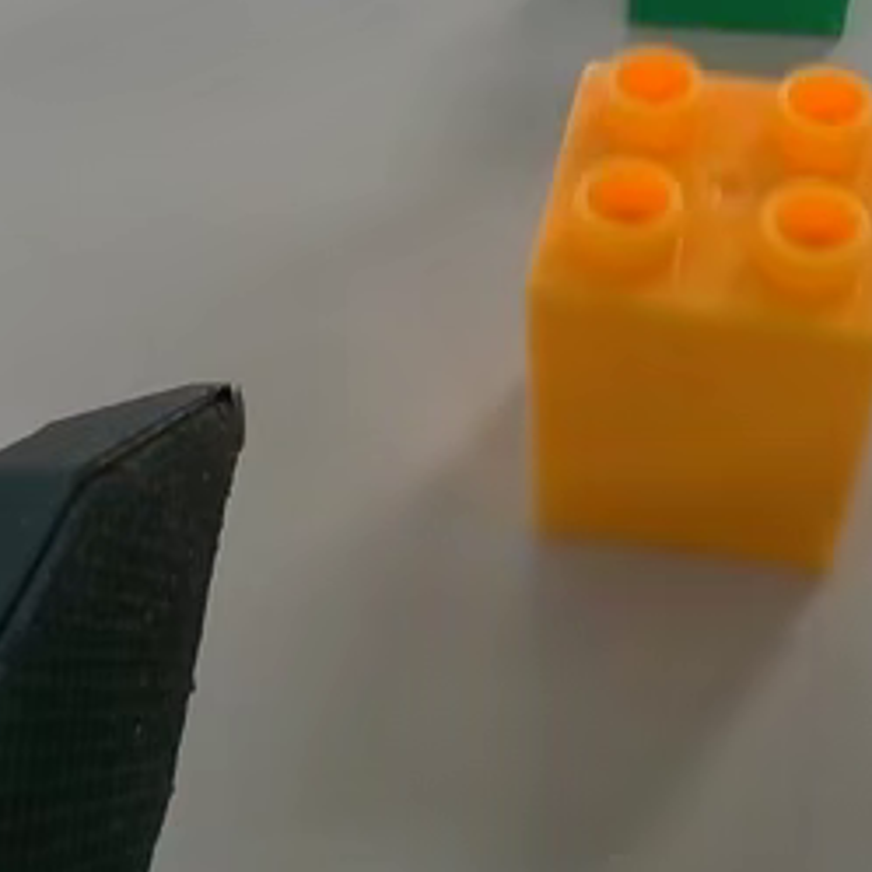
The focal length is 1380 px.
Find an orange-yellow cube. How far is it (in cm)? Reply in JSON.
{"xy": [716, 260], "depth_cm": 13.9}
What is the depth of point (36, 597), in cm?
6.7
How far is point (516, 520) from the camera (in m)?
0.167
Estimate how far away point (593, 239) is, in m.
0.136
